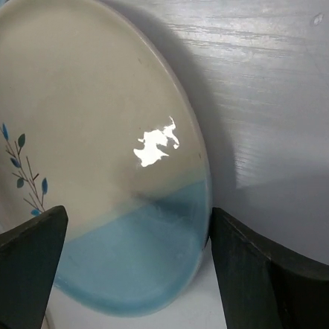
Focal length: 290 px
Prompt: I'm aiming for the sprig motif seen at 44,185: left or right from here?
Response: left

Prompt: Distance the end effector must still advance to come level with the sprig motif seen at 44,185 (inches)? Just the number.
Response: 1.9

